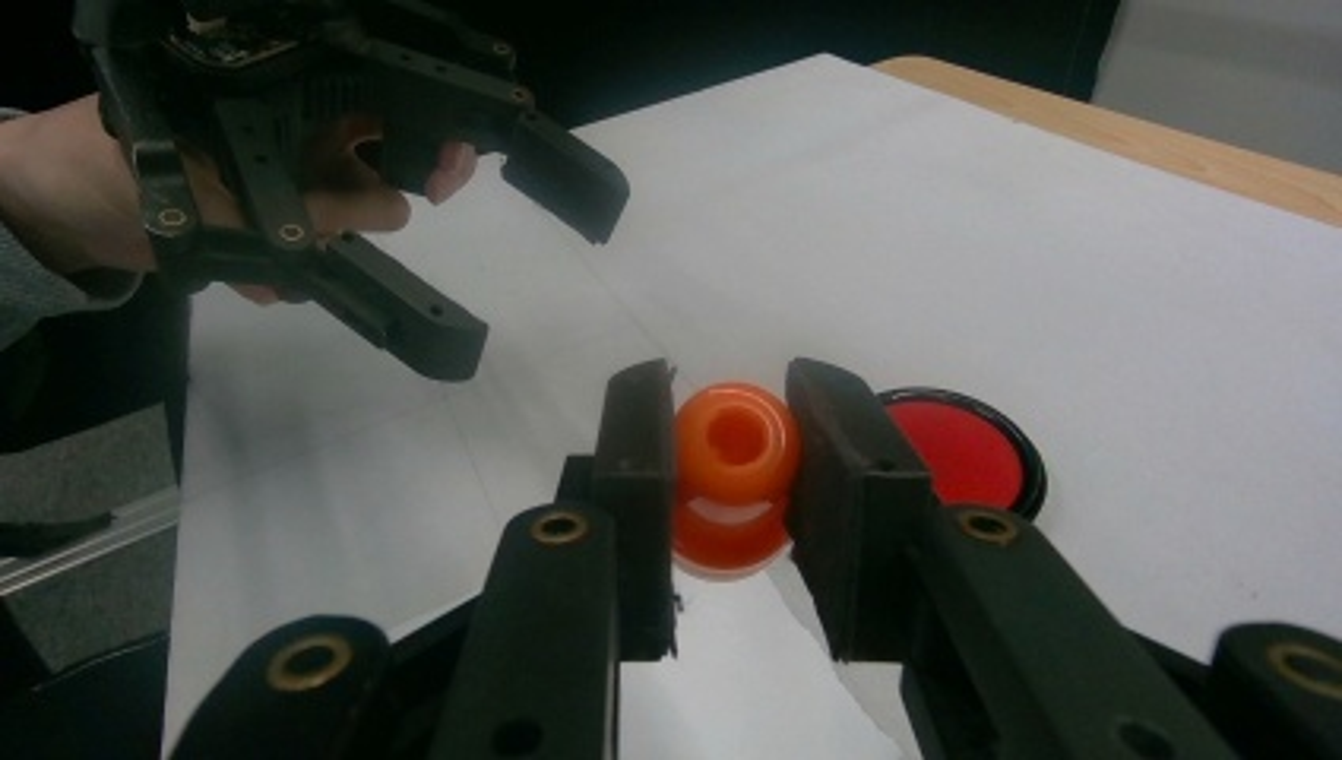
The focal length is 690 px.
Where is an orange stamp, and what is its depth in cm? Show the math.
Position in the image: (732, 467)
Edges: (733, 578), (739, 384)
Span in pixels = √((739 − 733)² + (578 − 384)²) = 194 px
True span ≈ 2.7 cm
Distance from the camera = focal length × true span / span in pixels = 690 × 2.7 / 194 = 9.6 cm
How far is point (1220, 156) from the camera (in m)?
0.417
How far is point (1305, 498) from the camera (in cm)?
21.2
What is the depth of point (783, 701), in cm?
18.5
